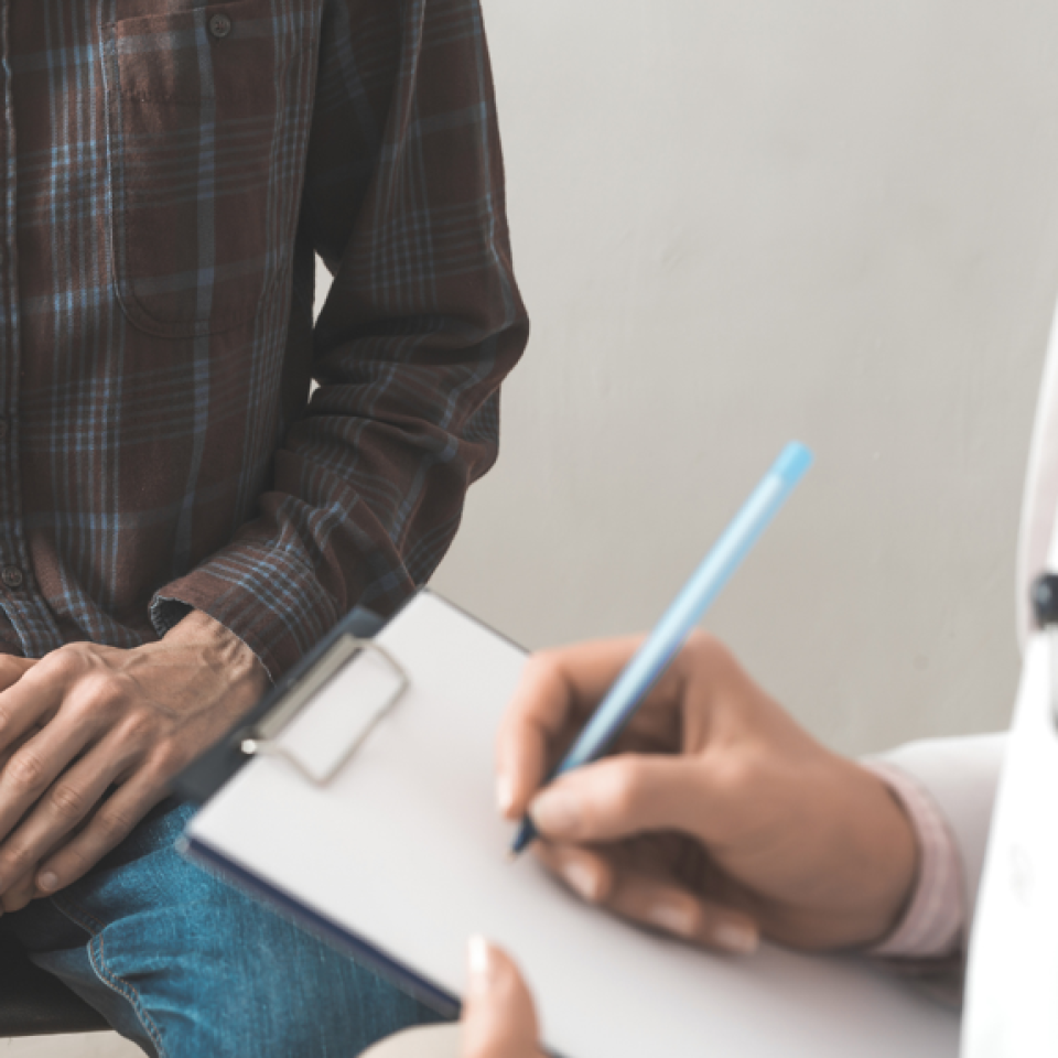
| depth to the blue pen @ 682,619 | 52 cm. |
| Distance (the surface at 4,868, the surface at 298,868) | 31 cm. |
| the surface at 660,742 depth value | 59 cm. |
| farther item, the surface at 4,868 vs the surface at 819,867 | The surface at 4,868. |
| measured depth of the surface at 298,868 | 51 cm. |
